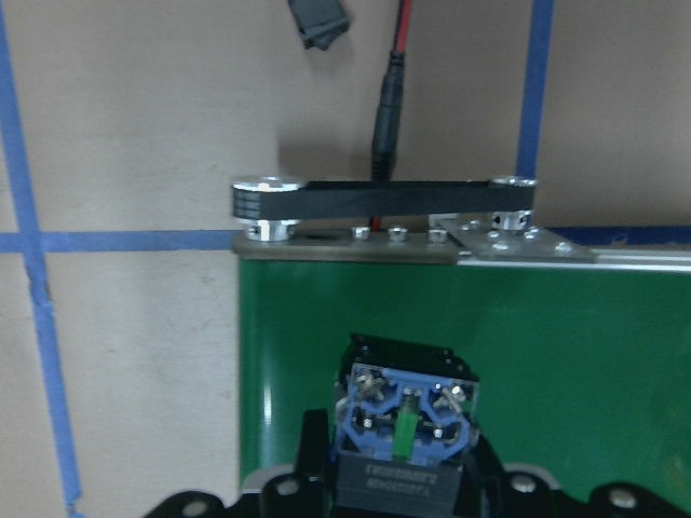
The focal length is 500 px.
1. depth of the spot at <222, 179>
9.3 inches.
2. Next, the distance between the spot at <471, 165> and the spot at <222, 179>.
4.7 inches.
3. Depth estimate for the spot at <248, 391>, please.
7.4 inches.
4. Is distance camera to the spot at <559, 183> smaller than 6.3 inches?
Nope.
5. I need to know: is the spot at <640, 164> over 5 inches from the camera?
Yep.
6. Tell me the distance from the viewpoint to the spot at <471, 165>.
9.6 inches.
